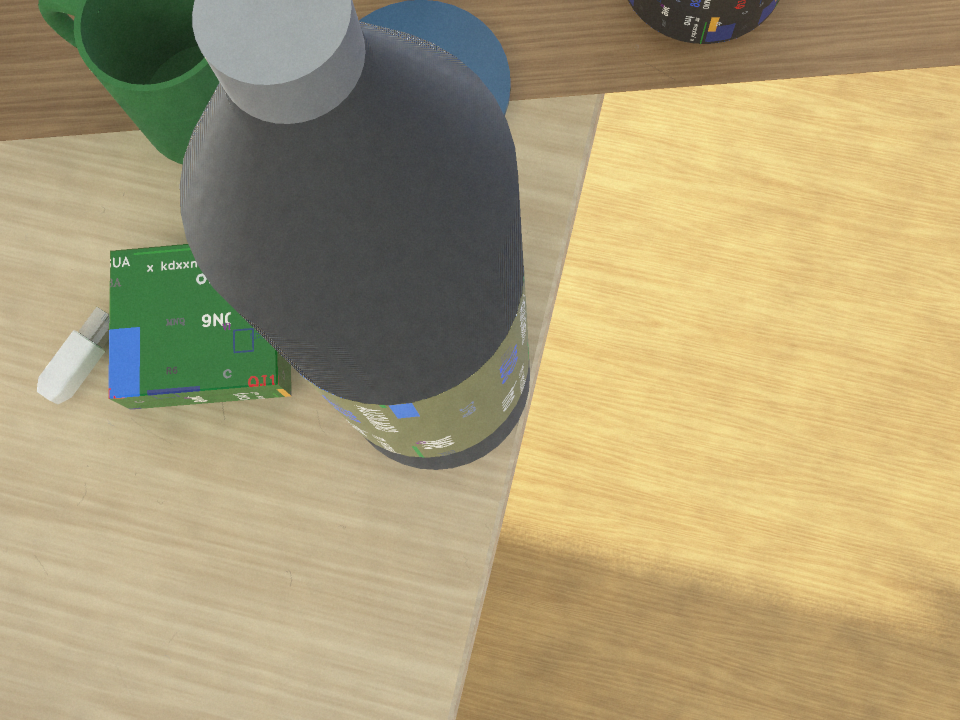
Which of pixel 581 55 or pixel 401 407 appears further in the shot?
pixel 581 55

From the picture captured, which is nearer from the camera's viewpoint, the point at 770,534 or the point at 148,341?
the point at 148,341

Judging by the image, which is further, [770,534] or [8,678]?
[770,534]

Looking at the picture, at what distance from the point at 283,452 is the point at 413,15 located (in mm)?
230

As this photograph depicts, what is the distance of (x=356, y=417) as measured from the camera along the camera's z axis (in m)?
0.378

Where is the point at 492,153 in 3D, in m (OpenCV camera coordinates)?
(0.003, -0.051, 0.261)

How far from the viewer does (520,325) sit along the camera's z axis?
1.202ft

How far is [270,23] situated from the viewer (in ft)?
0.647

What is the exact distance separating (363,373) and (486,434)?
15.7 centimetres

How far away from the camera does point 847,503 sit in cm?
131.2

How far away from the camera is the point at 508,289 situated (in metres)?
0.307

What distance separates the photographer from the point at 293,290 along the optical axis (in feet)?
0.825

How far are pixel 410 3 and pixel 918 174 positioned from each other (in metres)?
1.063

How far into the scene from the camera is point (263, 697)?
18.52 inches

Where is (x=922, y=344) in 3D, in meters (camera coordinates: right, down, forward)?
(0.563, -0.020, 1.353)

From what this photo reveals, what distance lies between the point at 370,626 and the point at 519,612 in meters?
0.857

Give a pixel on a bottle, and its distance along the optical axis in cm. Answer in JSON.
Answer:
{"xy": [364, 221], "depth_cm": 23.6}

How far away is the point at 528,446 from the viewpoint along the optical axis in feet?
4.436
